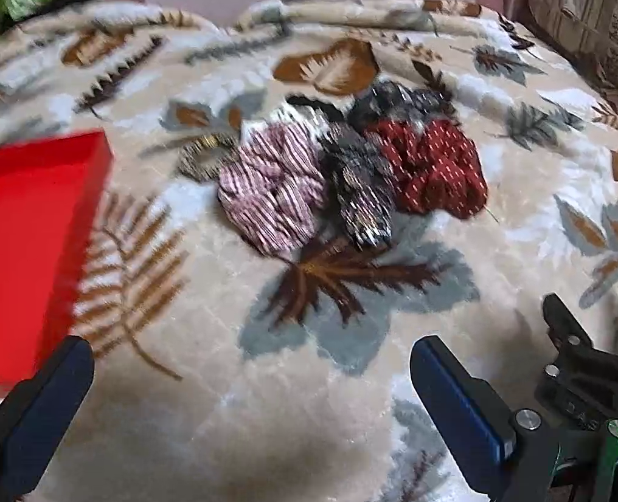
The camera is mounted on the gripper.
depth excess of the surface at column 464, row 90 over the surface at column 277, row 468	20 cm
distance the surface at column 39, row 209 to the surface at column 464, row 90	45 cm
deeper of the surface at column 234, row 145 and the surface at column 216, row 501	the surface at column 234, row 145
